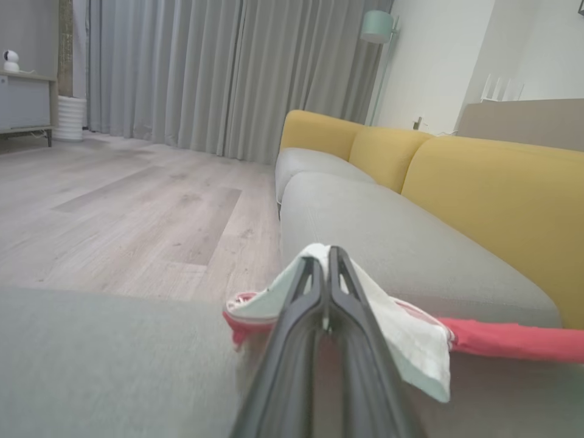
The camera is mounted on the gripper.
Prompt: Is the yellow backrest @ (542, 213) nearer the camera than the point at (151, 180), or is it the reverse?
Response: the yellow backrest @ (542, 213)

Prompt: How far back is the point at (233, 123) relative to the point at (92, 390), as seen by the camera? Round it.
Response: 3.3 metres

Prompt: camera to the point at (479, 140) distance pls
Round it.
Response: 1.1 metres

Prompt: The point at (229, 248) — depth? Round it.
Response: 1.3 metres

